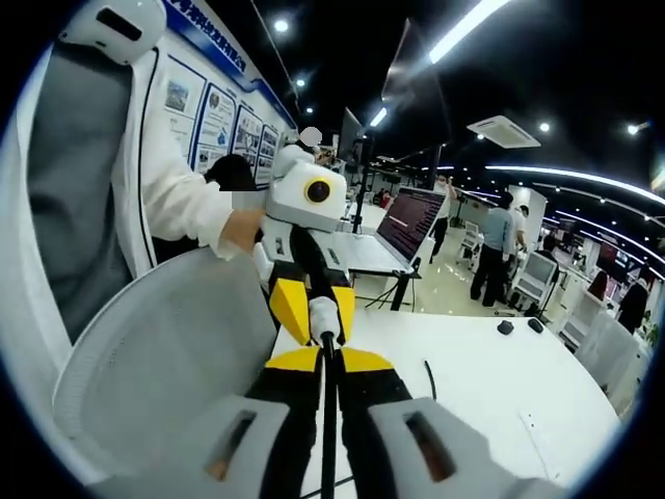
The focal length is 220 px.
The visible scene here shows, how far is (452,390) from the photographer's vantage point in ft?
1.180

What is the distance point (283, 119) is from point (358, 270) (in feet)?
13.059

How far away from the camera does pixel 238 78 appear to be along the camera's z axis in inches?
66.66

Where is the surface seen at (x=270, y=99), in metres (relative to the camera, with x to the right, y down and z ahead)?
(-0.940, -2.287, 2.651)

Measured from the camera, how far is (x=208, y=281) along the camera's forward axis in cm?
31.0

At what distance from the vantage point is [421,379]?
0.394m

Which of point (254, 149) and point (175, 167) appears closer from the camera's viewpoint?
point (175, 167)

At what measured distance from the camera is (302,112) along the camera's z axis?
4.014 metres

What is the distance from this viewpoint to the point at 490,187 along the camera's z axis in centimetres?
455.1

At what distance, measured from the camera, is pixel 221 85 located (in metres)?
1.535

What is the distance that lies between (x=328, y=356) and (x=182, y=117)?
1.977m

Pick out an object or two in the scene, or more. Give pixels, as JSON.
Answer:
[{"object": "black cable", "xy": [329, 417]}]

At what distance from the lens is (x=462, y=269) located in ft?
12.453

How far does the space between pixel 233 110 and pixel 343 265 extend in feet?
8.449

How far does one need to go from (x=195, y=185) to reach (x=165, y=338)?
0.725ft

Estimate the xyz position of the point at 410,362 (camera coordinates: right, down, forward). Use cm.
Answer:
(18.7, 26.8, 45.0)

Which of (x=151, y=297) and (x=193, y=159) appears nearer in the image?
(x=151, y=297)

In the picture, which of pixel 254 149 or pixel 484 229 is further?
pixel 254 149
